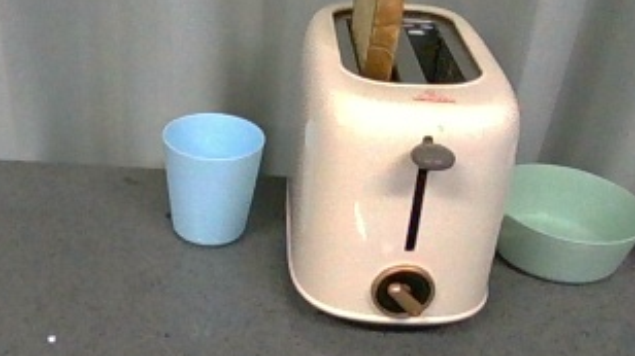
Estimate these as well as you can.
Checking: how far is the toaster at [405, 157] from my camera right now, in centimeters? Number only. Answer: 48.0
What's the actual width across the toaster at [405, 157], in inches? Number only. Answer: 5.1
